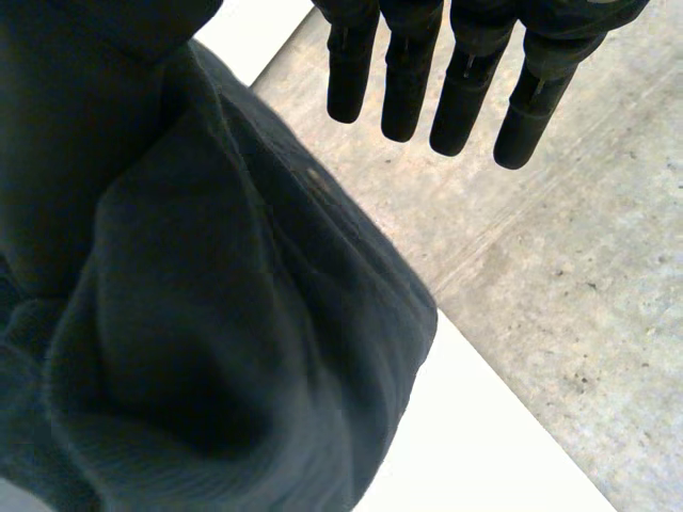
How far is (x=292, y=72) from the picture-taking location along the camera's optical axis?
0.84 m

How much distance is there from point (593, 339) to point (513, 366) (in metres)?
0.10

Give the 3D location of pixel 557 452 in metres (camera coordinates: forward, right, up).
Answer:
(0.484, 0.255, -0.233)

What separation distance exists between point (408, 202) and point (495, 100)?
0.649ft

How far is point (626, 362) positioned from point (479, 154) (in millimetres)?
334

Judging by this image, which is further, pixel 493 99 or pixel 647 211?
pixel 493 99

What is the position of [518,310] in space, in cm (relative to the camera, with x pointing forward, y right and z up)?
(56.5, 24.3, -7.9)

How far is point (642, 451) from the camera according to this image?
0.48 meters

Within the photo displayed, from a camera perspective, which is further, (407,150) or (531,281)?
(407,150)

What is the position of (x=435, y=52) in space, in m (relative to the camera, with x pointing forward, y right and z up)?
(0.687, 0.161, 0.328)

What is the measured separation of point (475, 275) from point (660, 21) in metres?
0.40

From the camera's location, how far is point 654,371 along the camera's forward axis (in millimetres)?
483

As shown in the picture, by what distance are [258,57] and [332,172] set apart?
30.7 cm

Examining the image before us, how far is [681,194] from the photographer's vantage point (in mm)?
498

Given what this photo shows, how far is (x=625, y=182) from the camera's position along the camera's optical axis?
528 millimetres

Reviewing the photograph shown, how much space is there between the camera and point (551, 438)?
0.51 meters

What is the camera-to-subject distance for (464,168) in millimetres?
634

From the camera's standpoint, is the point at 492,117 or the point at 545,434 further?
the point at 492,117

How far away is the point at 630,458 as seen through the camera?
0.48 m

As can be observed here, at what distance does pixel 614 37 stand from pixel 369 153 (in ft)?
1.23

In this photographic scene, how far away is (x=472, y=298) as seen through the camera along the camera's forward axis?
597 mm
